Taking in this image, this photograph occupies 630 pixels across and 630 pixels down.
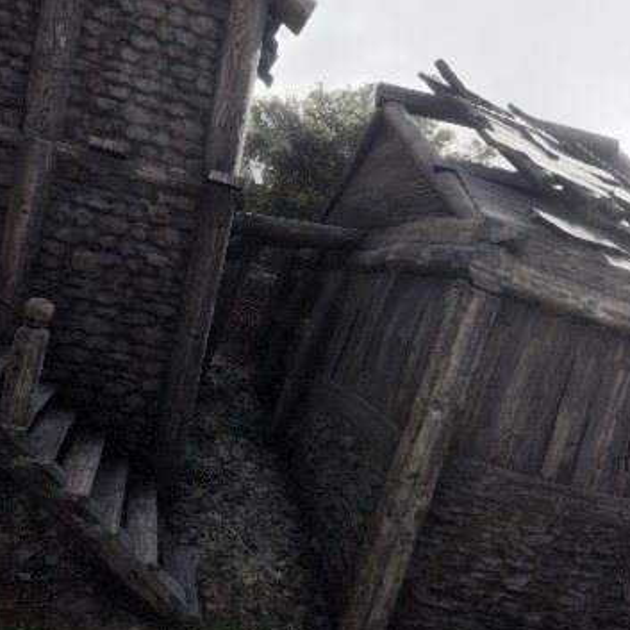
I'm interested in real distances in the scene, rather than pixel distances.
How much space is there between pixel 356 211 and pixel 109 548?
27.7 ft

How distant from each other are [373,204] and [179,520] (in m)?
6.82

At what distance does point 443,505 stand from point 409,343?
2.10m

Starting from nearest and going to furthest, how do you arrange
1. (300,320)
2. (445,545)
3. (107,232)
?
(445,545) → (107,232) → (300,320)

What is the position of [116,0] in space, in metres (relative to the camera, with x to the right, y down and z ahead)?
(-2.67, -4.20, 7.54)

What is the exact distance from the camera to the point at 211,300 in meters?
8.28

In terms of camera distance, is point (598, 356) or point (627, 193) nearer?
point (598, 356)

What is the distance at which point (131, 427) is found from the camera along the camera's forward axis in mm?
8236

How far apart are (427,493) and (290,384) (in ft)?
16.3

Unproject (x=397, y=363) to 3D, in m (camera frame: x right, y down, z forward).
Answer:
(1.10, 0.66, 7.94)

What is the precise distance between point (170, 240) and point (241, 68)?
2577 mm

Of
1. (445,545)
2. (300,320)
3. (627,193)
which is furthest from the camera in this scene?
(300,320)

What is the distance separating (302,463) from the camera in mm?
10101

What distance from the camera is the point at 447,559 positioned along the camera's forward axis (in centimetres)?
724

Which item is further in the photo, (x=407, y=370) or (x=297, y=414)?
(x=297, y=414)

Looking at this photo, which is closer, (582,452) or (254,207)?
(582,452)

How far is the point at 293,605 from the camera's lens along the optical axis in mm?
7253

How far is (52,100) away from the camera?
287 inches

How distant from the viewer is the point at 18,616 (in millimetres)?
5762

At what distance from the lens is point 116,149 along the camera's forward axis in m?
7.28

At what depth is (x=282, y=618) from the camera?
6965 mm

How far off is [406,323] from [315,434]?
3.01m

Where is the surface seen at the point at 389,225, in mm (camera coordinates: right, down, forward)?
(1296, -1589, 10358)
